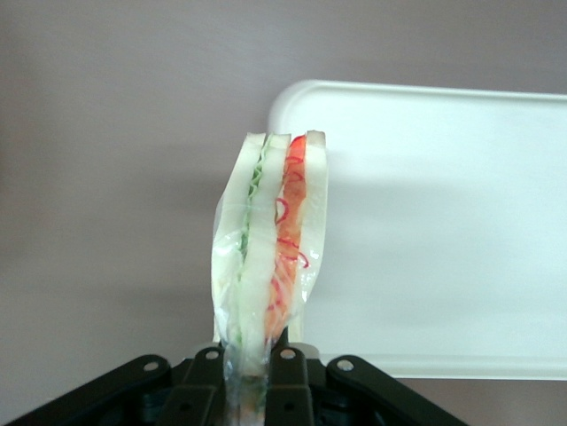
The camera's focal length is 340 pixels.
I want to know how far the surface at (x=91, y=325) is from the camera. A rough figure will do. -> About 32 centimetres from the camera.
Camera-to-surface at (x=314, y=155) range? A rough figure will do. -> About 16 centimetres from the camera.
What's the depth to the surface at (x=289, y=217)? A rough figure will do. -> Depth: 14 centimetres.
Distance of the surface at (x=198, y=220) from the lens? A rough figure will do. -> Roughly 30 centimetres.
Tell me the distance between the surface at (x=314, y=155) and the surface at (x=289, y=217). A rough figure will do. -> Straight line: 4 centimetres.
Estimate how far from the lens the surface at (x=482, y=383) is. A rough figure will do. -> Somewhere near 35 centimetres.
What's the range from the camera to the surface at (x=135, y=361)? A rough figure will do. -> Its depth is about 11 centimetres.
What is the depth value of the surface at (x=99, y=175)? A rough figure will do. -> Its depth is about 28 centimetres.
